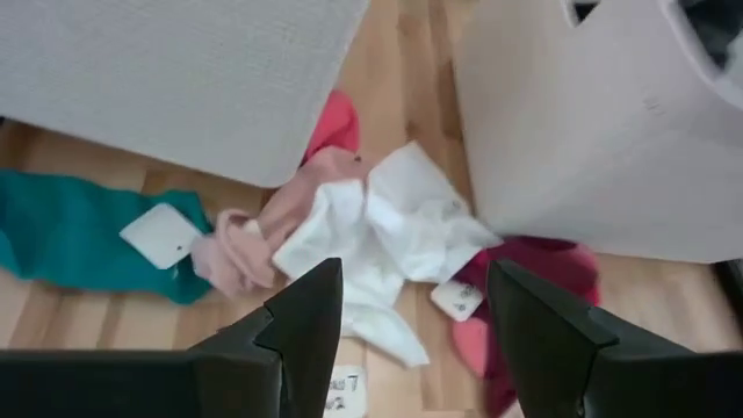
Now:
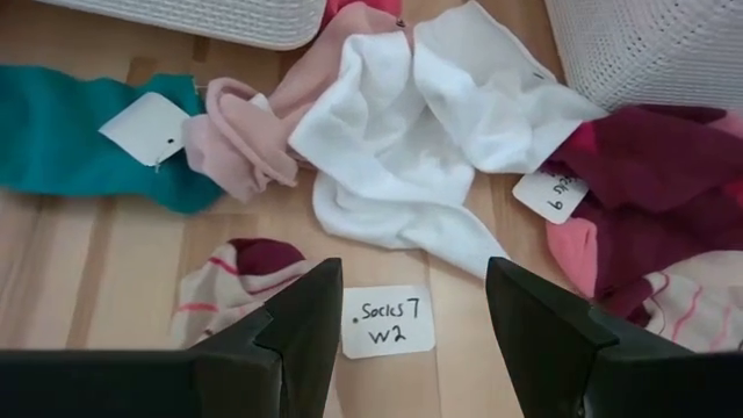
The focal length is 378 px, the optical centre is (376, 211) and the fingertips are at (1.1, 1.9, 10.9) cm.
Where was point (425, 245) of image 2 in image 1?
[364, 335]
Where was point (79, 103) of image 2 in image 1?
[104, 209]
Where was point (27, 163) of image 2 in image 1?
[58, 256]
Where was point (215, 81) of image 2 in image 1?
[224, 215]
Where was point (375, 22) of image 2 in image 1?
[340, 164]
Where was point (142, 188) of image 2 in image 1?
[154, 287]
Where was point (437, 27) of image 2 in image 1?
[386, 168]
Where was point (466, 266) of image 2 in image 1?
[393, 352]
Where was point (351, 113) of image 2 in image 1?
[320, 238]
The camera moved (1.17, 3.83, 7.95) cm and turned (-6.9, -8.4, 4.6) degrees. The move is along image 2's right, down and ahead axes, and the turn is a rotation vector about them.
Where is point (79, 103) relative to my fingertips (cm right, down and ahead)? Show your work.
In image 1: (104, 209)
Lens distortion: small
Without the rotation = (104, 209) rotated by (6.9, 8.4, -4.6) degrees = (179, 183)
Shift in x = 179 - 79 = 100 px
Pixels from centre = 179 - 376 = -197 px
Depth = (focal length * move right - pixels from centre * move ahead) / shift = (378 * 1.17 - (-197) * 7.95) / 100 = (442.26 - (-1566.15)) / 100 = 2008.41 / 100 = 20.1 cm
Right of the camera ~ -16.0 cm
Down from the camera ~ -5.8 cm
Offset = (right, down, depth) - fingertips = (-16.0, -5.8, 20.1) - (1.1, 1.9, 10.9) = (-17.1, -7.7, 9.2) cm
Between the fingers? no
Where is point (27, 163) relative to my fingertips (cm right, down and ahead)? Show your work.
In image 1: (58, 256)
Lens distortion: small
Without the rotation = (58, 256) rotated by (6.9, 8.4, -4.6) degrees = (148, 229)
Shift in x = 148 - 27 = 121 px
Pixels from centre = 148 - 376 = -228 px
Depth = (focal length * move right - pixels from centre * move ahead) / shift = (378 * 1.17 - (-228) * 7.95) / 121 = (442.26 - (-1812.6)) / 121 = 2254.86 / 121 = 18.6 cm
Right of the camera ~ -17.5 cm
Down from the camera ~ -2.4 cm
Offset = (right, down, depth) - fingertips = (-17.5, -2.4, 18.6) - (1.1, 1.9, 10.9) = (-18.6, -4.3, 7.7) cm
Between the fingers? no
